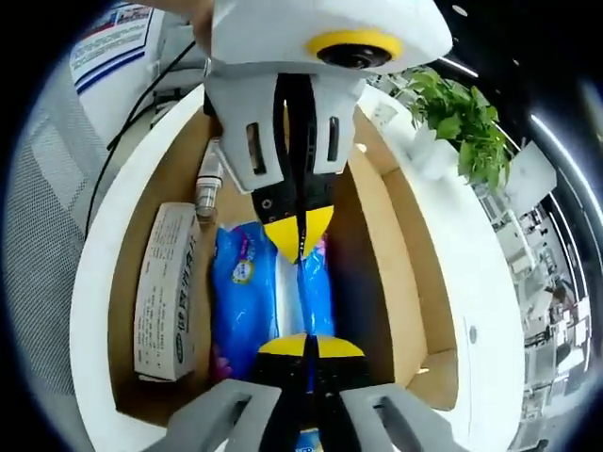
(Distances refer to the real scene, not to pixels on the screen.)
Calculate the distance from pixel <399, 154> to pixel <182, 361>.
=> Just about 590 mm.
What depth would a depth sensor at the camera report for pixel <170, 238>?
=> It's roughly 105 mm from the lens.
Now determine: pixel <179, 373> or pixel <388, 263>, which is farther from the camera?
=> Pixel <388, 263> is more distant.
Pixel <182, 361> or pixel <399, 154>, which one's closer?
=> It looks like pixel <182, 361> is nearer.
